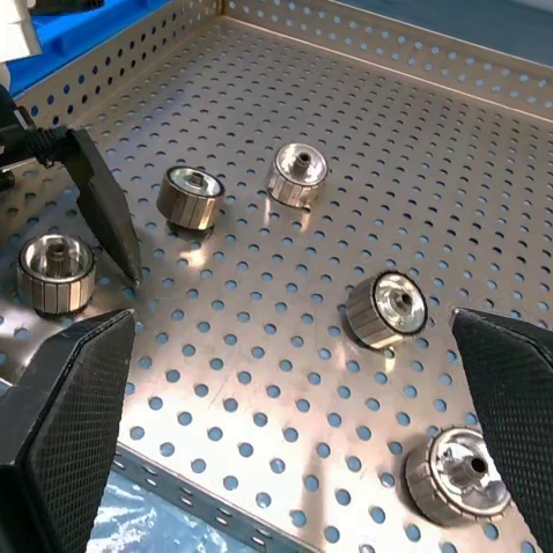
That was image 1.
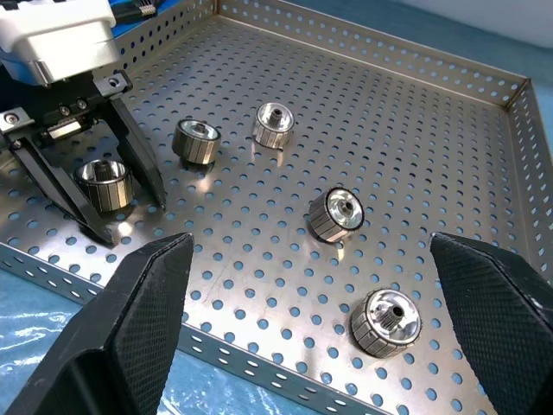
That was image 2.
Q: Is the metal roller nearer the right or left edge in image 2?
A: Right.
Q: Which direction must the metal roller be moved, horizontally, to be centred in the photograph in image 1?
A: Right.
